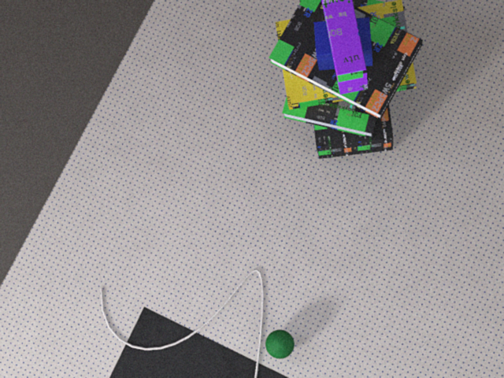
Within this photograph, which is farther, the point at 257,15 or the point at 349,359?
the point at 257,15

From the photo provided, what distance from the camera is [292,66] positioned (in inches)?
59.58

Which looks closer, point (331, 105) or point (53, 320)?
point (331, 105)

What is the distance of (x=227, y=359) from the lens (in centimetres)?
160.5

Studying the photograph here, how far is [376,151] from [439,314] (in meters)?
0.262

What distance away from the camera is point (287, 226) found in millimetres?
1631

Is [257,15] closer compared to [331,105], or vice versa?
[331,105]

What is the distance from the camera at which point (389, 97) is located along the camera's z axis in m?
1.489

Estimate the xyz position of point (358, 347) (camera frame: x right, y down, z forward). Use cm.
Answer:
(15.8, 23.4, 158.6)

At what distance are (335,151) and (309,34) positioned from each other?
0.188m

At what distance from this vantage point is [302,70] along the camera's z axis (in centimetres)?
151.1

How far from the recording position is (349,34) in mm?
1344

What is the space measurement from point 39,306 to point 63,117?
1098 mm

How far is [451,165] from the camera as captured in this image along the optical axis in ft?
5.307

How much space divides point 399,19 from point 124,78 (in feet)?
1.485

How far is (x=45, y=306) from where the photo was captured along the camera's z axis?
1.654 metres

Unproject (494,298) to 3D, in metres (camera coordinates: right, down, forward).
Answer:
(0.356, 0.160, 1.575)

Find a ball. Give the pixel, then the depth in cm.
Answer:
(279, 344), 155.8 cm
